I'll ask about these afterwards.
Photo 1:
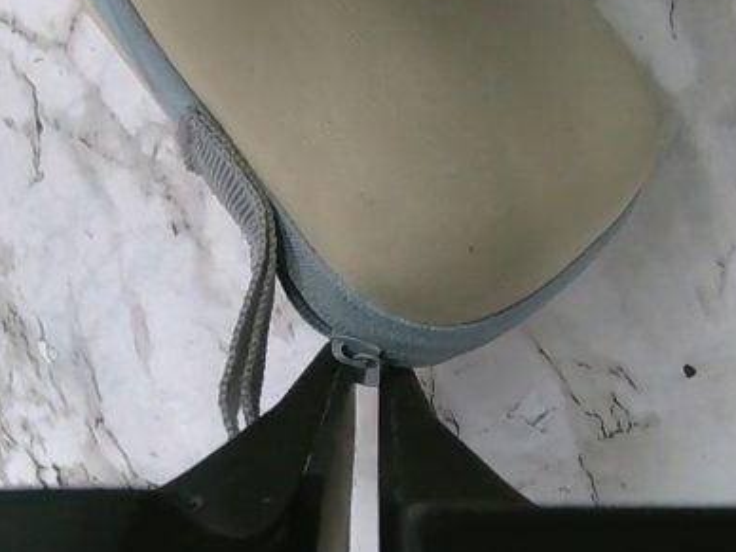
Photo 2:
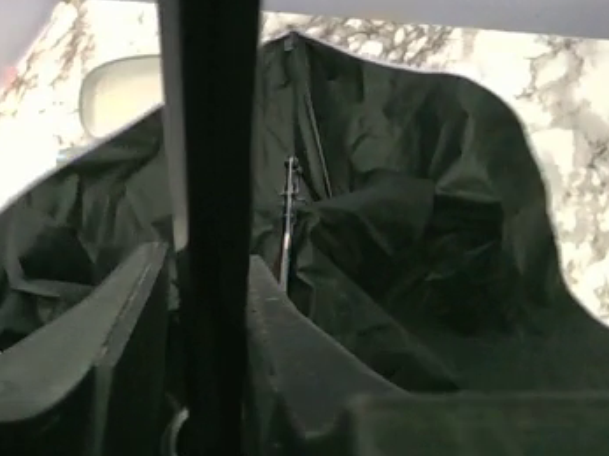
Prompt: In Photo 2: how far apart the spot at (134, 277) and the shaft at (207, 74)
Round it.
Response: approx 2 in

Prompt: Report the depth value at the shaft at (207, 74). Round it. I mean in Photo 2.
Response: Around 3 in.

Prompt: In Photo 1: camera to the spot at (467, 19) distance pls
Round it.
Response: Maybe 5 in.

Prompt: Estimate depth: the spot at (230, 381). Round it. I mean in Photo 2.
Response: Around 5 in.

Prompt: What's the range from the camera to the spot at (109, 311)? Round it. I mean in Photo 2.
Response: The camera is 4 in from the spot at (109, 311).

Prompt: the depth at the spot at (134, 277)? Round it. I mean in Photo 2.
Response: 5 in or so.

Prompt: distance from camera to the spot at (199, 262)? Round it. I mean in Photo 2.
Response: Roughly 4 in from the viewpoint.

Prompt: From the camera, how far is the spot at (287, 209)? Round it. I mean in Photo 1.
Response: Around 5 in.

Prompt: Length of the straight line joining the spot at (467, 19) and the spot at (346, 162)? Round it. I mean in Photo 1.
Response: Roughly 1 in.

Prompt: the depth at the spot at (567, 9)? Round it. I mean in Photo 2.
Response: Depth: 27 in.

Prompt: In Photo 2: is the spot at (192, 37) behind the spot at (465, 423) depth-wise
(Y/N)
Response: Y

